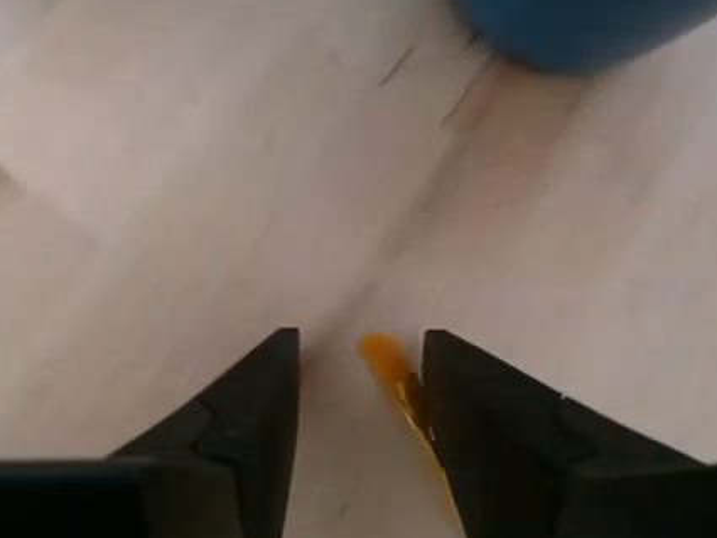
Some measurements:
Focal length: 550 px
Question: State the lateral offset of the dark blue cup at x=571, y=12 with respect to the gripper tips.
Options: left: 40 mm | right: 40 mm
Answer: right: 40 mm

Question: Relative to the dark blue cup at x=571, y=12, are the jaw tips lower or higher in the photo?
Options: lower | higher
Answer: lower

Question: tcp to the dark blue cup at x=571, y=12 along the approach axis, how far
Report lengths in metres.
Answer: 0.021 m.

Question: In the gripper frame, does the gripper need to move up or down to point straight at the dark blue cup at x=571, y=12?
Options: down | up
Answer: up

